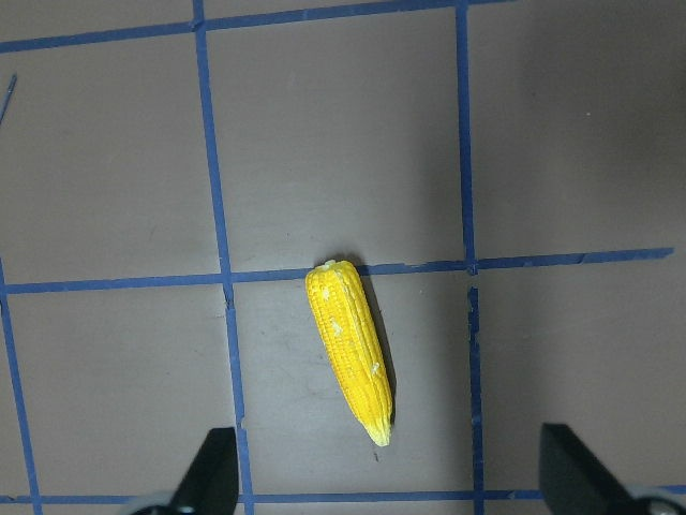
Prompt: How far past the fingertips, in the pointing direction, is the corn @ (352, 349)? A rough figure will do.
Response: 27 centimetres

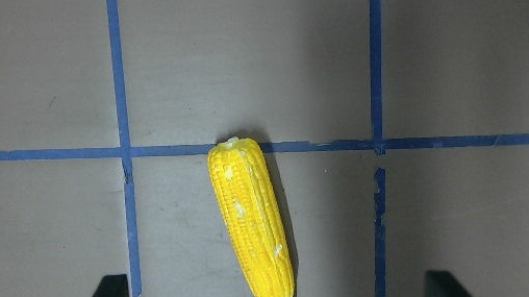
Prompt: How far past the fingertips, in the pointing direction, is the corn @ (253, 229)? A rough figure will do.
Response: 24 centimetres

